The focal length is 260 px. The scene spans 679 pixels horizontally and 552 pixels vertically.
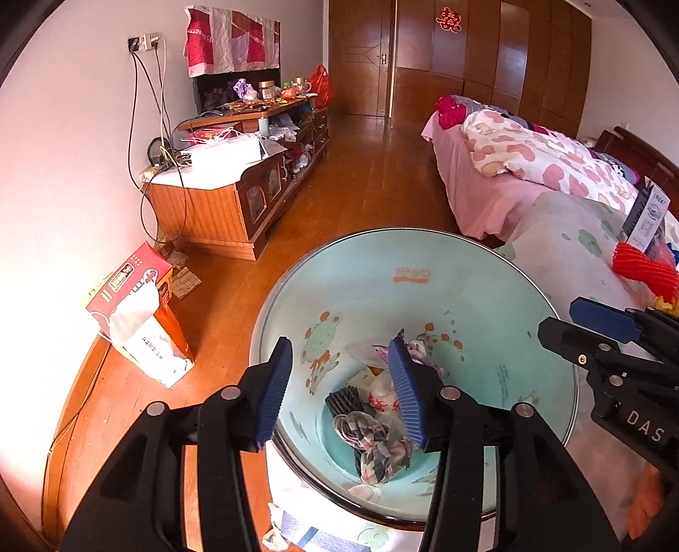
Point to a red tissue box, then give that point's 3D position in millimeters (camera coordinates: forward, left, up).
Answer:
(132, 276), at (662, 682, 10)

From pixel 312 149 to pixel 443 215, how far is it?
95.0 cm

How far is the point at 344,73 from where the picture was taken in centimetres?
289.6

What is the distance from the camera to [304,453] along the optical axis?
107mm

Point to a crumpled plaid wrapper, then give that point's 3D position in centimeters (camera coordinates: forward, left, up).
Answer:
(374, 442), at (23.3, -3.5, -16.9)

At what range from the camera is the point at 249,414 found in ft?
0.222

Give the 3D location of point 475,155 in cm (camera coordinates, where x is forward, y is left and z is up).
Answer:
(86.5, -54.4, 49.5)

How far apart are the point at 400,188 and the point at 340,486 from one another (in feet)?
5.552

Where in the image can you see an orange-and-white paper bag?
(157, 339)

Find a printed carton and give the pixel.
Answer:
[647, 216]

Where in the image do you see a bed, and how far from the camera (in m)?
(531, 170), 0.665 m

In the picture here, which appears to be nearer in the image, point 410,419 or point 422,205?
point 410,419

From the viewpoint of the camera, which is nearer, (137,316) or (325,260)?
(325,260)

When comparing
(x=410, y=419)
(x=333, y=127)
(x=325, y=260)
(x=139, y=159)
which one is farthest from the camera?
(x=333, y=127)

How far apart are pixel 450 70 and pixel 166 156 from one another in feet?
10.265

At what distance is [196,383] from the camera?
685 millimetres

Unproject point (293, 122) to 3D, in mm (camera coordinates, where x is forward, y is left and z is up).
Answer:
(1435, 298, 998)

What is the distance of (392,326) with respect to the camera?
0.294m

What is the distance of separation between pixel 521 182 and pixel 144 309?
1.257m

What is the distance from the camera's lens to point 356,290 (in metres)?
0.246

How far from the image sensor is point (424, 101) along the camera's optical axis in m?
2.572

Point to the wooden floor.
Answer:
(361, 187)

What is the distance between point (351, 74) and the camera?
2896mm
